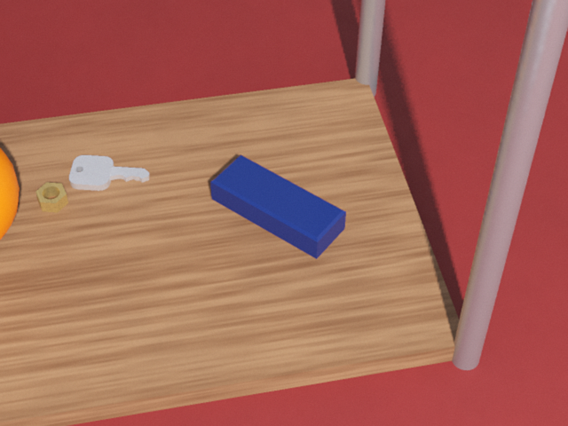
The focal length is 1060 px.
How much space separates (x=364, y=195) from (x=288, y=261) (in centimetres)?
5.5

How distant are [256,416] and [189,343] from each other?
1.69 inches

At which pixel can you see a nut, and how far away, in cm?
[51, 192], 50.7 cm

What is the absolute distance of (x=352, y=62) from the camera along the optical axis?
0.593 metres

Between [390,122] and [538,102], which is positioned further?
[390,122]

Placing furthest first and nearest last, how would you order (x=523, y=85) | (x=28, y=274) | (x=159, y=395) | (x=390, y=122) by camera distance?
(x=390, y=122) → (x=28, y=274) → (x=159, y=395) → (x=523, y=85)

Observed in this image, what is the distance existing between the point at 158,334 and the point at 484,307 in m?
0.139

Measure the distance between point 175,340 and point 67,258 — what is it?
69 millimetres

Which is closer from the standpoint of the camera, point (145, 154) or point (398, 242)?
point (398, 242)

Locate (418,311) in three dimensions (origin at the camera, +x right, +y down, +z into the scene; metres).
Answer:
(0.059, 0.043, 0.466)

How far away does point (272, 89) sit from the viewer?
22.12 inches

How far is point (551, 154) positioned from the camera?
54.6 centimetres

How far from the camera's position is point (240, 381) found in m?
0.442

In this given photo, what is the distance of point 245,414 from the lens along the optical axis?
1.455 feet

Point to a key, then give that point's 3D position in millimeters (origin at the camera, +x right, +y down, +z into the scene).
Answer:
(101, 173), at (-88, -19, 514)

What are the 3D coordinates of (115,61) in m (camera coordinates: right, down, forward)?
(-0.094, -0.084, 0.591)

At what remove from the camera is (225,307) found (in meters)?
0.467

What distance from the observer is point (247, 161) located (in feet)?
1.658

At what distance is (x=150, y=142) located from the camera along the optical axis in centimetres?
53.4
